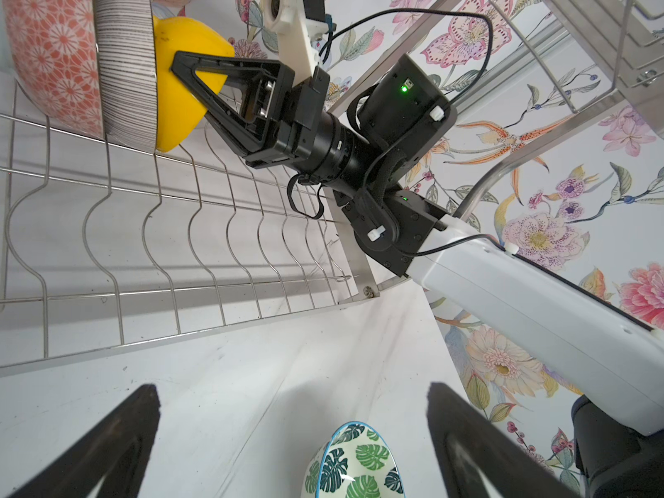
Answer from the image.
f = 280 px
the green leaf-print bowl at (352, 469) target offset from fingertips = right 2 in, down 9 in and forward 4 in
L/R of the striped bowl at (125, 30) w.r.t. gripper = left
the striped bowl at (125, 30) forward separation from the fingertips along the tool axis = 6 in
the pink bowl at (50, 26) ahead of fingertips along the tool axis = 5 in
sideways and up-down end effector shift to the yellow bowl at (180, 33) = left 3 in and up 5 in
